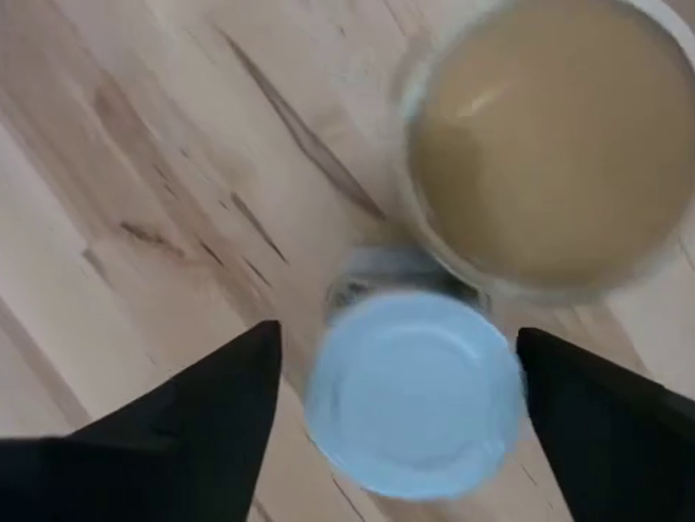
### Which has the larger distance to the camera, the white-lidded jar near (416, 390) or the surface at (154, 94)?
the surface at (154, 94)

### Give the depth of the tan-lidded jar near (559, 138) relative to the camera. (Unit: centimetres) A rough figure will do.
8 cm

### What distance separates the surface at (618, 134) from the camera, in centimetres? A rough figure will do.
8 cm

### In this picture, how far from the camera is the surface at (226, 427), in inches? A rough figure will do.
3 in

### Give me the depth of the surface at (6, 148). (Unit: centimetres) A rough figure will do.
21 cm

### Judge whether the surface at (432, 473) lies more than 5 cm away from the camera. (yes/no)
yes

